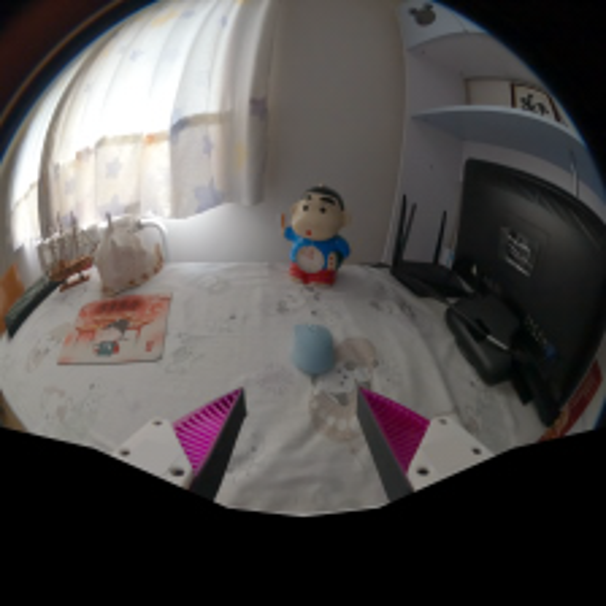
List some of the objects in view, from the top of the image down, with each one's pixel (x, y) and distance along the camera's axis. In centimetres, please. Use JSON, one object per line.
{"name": "cartoon boy figurine", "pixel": [320, 215], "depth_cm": 43.9}
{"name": "white teapot", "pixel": [123, 258], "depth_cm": 41.9}
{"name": "orange picture book", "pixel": [125, 328], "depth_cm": 35.0}
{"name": "cartoon boy figurine", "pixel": [109, 339], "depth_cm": 31.8}
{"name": "light blue object", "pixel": [312, 350], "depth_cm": 32.9}

